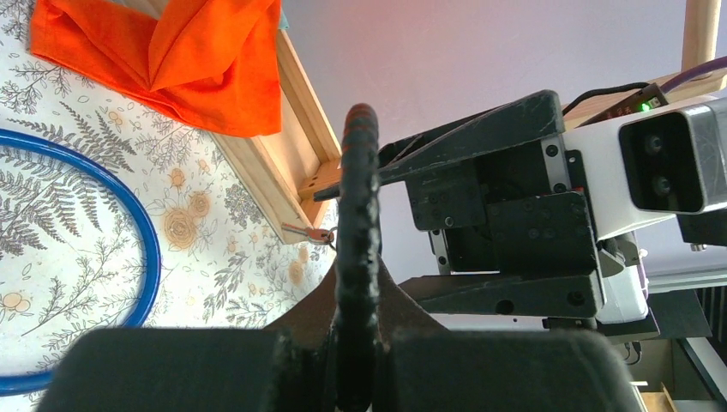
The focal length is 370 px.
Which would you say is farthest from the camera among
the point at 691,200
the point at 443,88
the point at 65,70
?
the point at 443,88

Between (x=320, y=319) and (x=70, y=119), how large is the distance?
0.346 meters

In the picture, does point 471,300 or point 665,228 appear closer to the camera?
point 471,300

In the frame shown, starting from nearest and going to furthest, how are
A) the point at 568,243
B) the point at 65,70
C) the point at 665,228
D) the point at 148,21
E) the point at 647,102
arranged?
the point at 568,243 → the point at 647,102 → the point at 65,70 → the point at 148,21 → the point at 665,228

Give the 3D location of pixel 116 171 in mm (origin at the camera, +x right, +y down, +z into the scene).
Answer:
(-230, -36, 337)

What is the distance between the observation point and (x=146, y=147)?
0.372 m

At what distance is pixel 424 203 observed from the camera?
0.760 feet

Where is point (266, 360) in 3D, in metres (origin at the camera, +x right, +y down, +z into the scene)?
(-0.009, 0.013, 0.032)

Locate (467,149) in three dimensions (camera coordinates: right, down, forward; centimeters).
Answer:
(5.0, -2.9, 18.0)

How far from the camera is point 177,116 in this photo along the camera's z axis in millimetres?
411

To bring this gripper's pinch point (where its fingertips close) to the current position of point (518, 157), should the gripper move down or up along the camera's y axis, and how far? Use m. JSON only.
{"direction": "up", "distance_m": 0.047}

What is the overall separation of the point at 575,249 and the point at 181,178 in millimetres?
384

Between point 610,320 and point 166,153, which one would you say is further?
point 610,320

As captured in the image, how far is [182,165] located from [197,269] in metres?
0.118

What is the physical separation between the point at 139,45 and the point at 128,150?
99mm

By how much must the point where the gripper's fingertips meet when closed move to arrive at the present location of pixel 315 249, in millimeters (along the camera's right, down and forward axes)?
(-86, 50, 497)

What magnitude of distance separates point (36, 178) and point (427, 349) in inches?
13.98

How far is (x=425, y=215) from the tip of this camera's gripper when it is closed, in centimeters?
9.5

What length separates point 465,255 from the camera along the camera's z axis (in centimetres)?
23.5

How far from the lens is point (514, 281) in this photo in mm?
184

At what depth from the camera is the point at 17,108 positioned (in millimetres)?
275

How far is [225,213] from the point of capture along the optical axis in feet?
1.506

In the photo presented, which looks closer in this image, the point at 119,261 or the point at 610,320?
the point at 119,261

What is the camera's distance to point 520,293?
0.595 ft

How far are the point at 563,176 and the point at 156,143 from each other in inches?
14.98

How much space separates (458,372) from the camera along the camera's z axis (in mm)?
32

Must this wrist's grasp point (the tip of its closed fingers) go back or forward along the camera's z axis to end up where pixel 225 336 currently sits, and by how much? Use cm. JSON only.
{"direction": "back", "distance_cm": 11.6}
